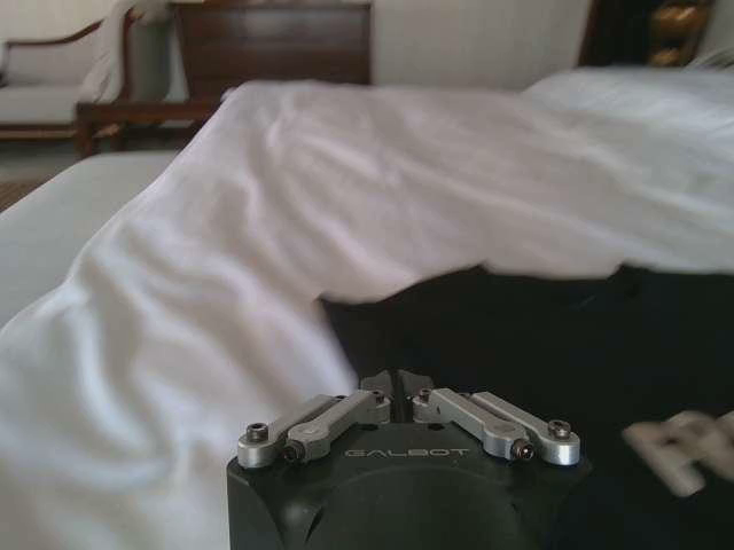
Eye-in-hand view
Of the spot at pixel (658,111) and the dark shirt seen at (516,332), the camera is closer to the dark shirt seen at (516,332).
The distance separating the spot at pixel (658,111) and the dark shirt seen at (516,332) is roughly 0.987 m.
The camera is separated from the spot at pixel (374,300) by 0.410 m.
